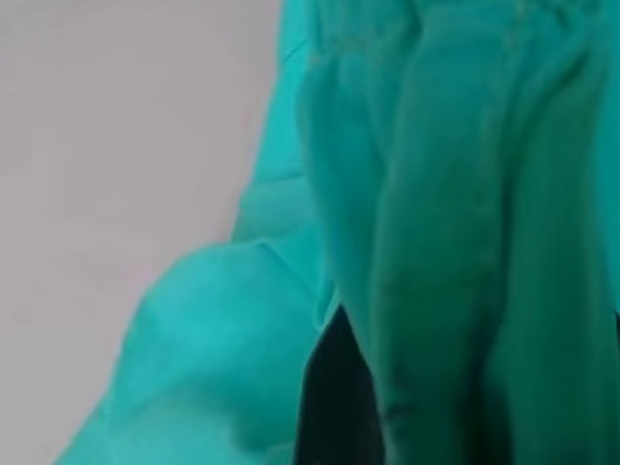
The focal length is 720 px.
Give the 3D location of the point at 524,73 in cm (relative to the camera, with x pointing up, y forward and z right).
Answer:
(1.4, 6.3, 1.9)

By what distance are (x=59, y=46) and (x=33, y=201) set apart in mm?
62

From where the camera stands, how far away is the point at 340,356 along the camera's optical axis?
0.067m

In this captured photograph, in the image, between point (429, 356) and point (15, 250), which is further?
point (15, 250)

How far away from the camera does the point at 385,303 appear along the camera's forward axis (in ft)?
0.205

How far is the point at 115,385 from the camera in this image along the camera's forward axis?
0.187 meters

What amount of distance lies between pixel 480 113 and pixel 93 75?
0.739ft

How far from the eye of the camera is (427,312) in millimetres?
62

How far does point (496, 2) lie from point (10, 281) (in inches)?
8.66

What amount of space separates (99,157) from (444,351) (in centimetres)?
20.8

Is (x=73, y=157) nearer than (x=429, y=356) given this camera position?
No

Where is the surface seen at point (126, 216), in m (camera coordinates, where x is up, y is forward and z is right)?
(0.006, 0.239, -0.059)

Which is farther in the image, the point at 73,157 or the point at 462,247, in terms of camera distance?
the point at 73,157

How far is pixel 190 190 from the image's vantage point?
0.765 feet

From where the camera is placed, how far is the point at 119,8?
0.874 ft

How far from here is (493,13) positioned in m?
0.065

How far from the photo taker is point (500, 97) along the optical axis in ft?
0.201

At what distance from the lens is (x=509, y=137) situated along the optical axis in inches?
2.39

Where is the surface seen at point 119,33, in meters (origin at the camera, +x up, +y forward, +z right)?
(0.073, 0.263, -0.069)
